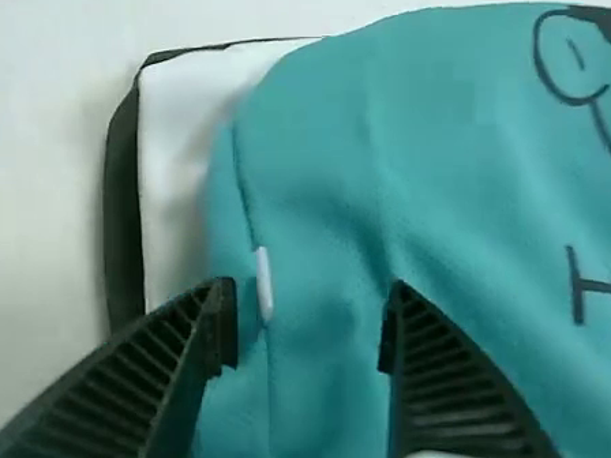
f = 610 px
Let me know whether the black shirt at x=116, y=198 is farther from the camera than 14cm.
Yes.

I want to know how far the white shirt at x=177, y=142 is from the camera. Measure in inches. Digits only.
7.0

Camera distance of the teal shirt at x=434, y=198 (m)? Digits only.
0.143

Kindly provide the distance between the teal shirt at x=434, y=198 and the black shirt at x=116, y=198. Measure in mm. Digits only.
105

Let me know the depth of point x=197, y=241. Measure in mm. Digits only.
175

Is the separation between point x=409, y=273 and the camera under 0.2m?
Yes.

